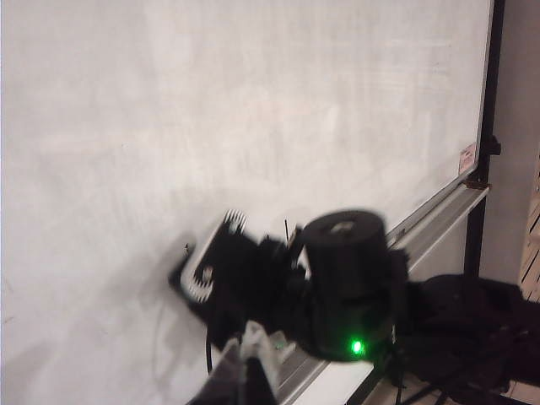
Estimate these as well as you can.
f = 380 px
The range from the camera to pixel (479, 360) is 26.6 centimeters.
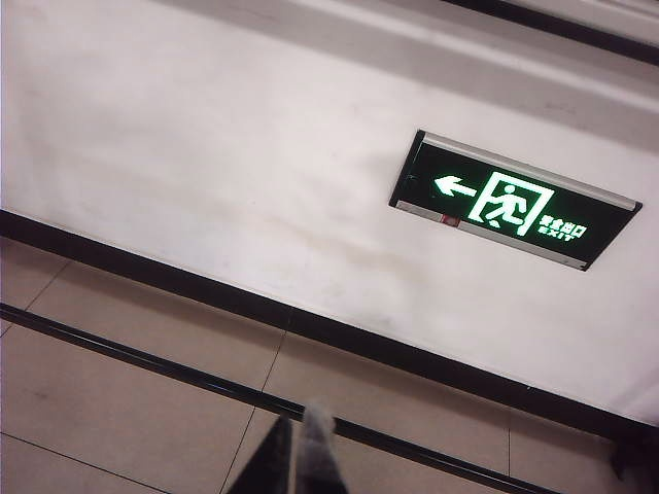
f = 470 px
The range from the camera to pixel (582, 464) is 113.7 centimeters.
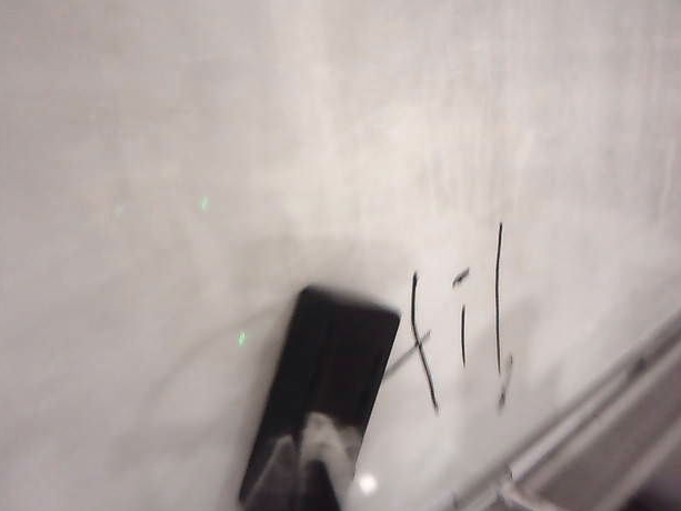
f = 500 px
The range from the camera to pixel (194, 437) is 23.2 centimeters.
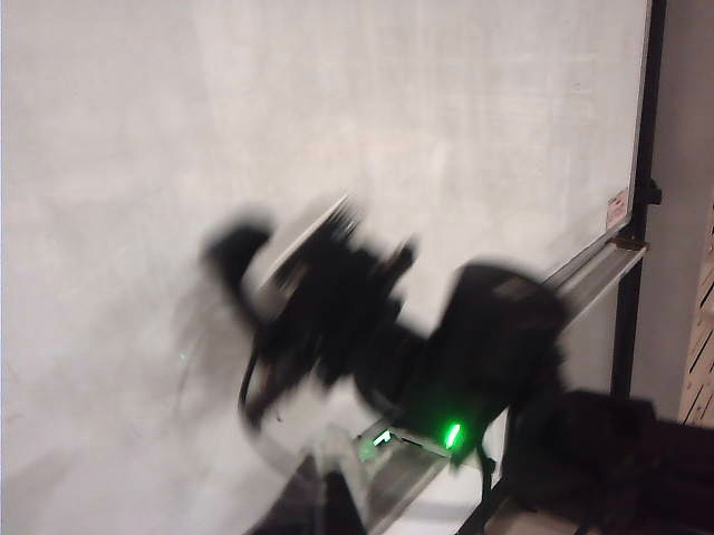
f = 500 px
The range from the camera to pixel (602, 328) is 104.3 centimeters.
